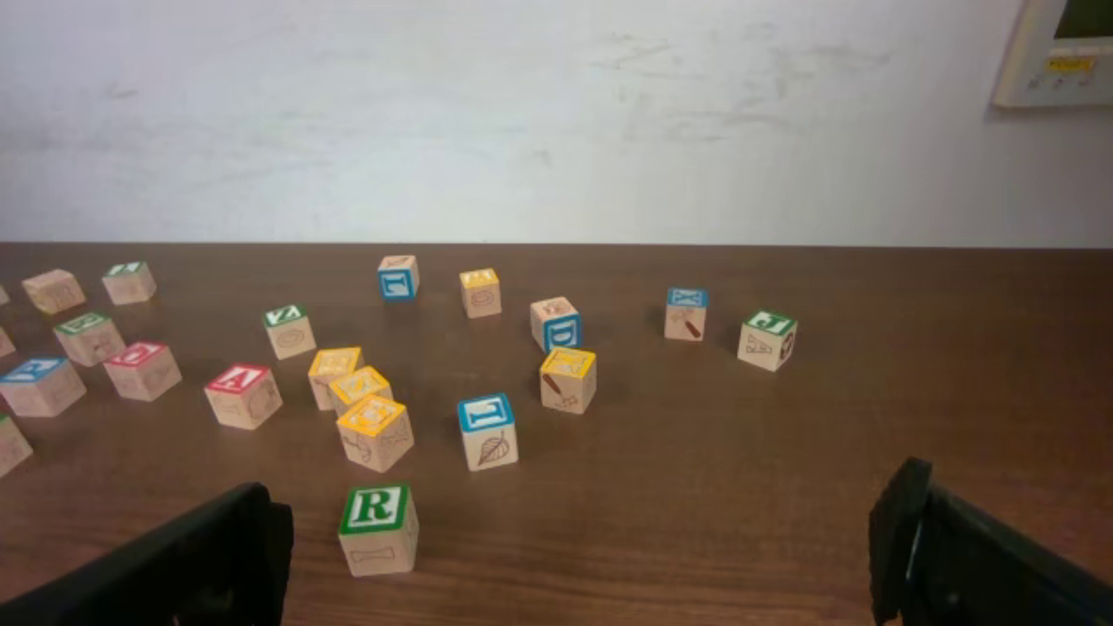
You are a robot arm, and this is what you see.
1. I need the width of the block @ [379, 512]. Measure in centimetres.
About 3.8 cm
